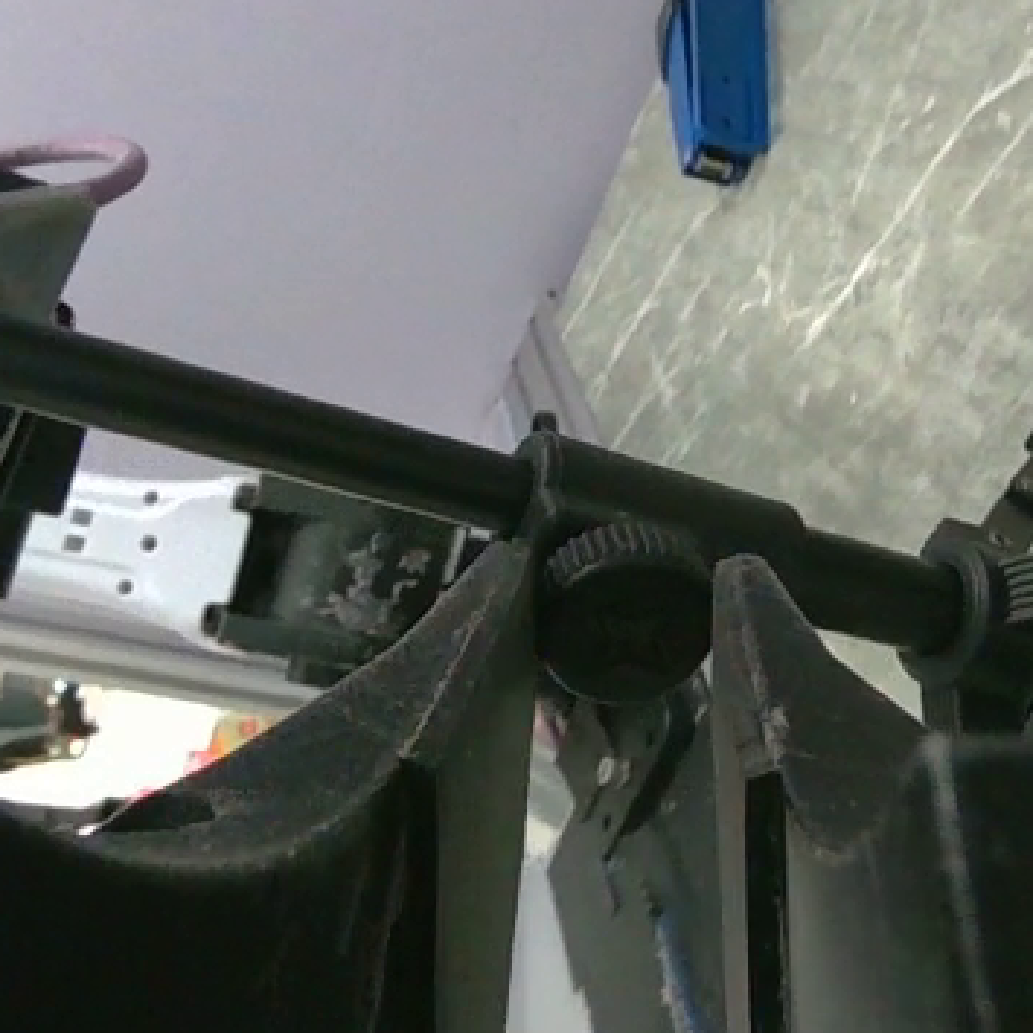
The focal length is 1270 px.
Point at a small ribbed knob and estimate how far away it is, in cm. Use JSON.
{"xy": [627, 600], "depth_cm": 14.3}
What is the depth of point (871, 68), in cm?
47.2
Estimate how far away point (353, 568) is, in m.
0.46
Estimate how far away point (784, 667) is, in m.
0.10
